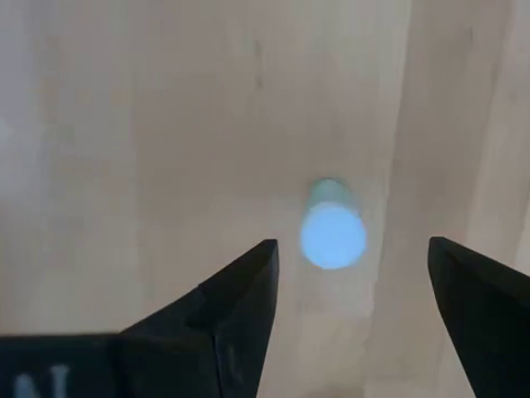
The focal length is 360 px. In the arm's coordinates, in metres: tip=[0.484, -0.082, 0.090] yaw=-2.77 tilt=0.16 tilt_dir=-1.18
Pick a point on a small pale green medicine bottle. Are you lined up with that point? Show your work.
Small pale green medicine bottle: at (331, 234)
Going straight down, the gripper lands at: (347, 228)
Offset right in the picture ≈ -0.006 m
Offset up in the picture ≈ -0.002 m
Picture right, in the arm's axes = (cos(yaw), sin(yaw)) = (cos(-2.77), sin(-2.77)) = (-0.932, -0.363)
Picture up, in the arm's axes = (-sin(yaw), cos(yaw)) = (0.363, -0.932)
Move = offset right · picture right + offset up · picture up = -0.006 · (-0.932, -0.363) + (-0.002) · (0.363, -0.932) = (0.005, 0.004) m
Goal = tip + move = (0.484, -0.082) + (0.005, 0.004) = (0.489, -0.078) m
Length of the move = √(0.005² + 0.004²) = 0.006 m
Lined up (within 0.02 m)? 0.006 < 0.02, so yes
